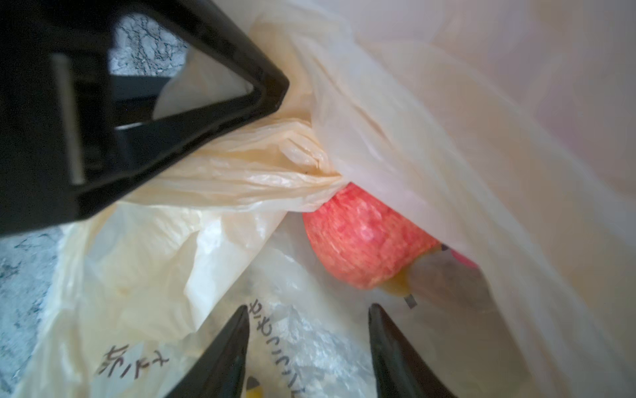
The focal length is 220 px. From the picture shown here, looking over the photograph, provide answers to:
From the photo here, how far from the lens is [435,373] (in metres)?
0.131

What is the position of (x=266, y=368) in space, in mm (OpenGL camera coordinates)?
(-28, -107, -144)

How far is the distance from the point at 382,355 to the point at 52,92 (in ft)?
0.395

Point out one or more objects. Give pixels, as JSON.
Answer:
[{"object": "apple", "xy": [361, 237]}]

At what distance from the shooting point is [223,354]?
0.069 m

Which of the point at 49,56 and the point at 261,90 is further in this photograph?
the point at 261,90

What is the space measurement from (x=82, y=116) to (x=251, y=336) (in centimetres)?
14.2

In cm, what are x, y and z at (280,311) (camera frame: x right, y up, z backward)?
(-2.0, -7.7, -15.5)

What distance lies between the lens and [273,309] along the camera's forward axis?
0.154m

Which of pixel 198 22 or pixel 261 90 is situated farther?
pixel 261 90

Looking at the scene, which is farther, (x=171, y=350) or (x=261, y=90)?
(x=171, y=350)

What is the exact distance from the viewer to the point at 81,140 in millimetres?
63

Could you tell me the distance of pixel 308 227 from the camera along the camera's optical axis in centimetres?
13.7

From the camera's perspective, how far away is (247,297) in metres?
0.156

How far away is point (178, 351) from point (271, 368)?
67 mm

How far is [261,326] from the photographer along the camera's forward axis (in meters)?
0.151

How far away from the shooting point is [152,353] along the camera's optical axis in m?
0.155

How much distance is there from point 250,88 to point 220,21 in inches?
1.25
